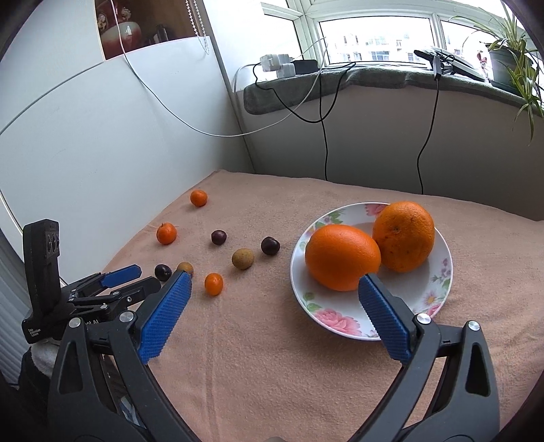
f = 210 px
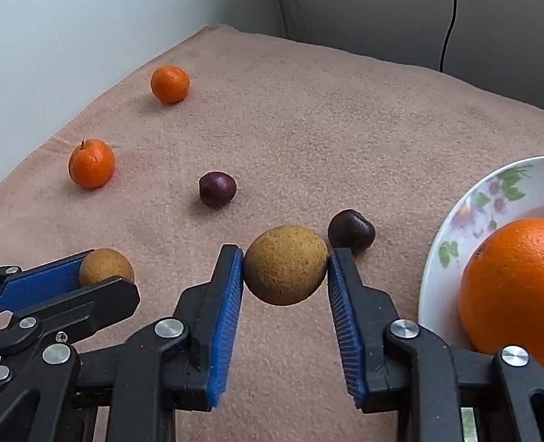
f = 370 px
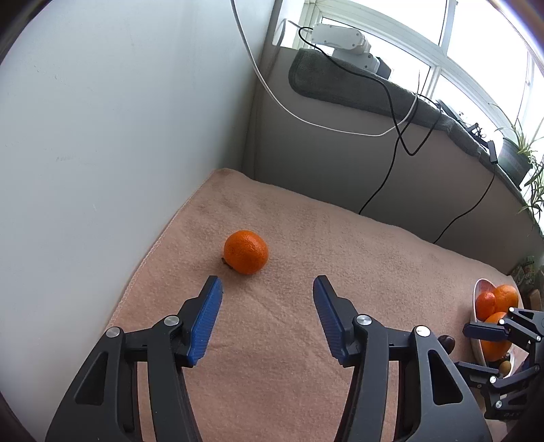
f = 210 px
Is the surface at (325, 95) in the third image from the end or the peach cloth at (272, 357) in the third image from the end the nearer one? peach cloth at (272, 357) in the third image from the end
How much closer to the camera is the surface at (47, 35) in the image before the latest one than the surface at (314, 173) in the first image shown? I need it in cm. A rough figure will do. 26
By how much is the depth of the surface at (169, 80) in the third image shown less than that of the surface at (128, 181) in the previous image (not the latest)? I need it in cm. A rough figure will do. 18
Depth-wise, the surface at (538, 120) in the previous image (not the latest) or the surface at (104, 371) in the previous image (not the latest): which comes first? surface at (104, 371) in the previous image (not the latest)
